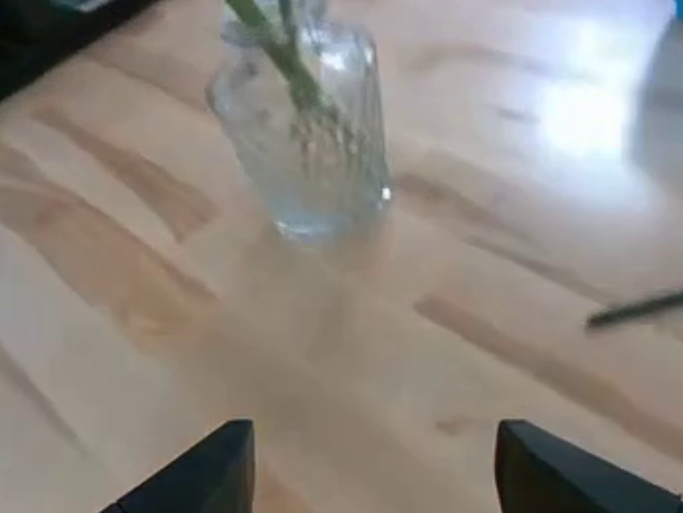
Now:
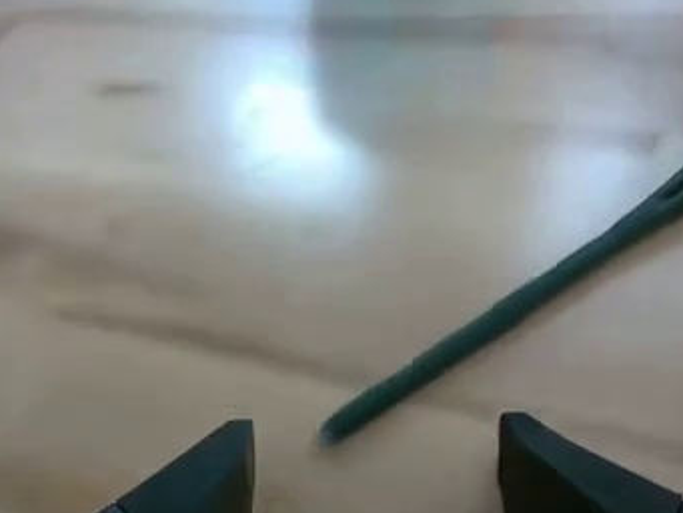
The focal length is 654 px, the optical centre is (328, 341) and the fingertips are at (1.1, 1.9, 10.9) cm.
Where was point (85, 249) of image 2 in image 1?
[480, 207]
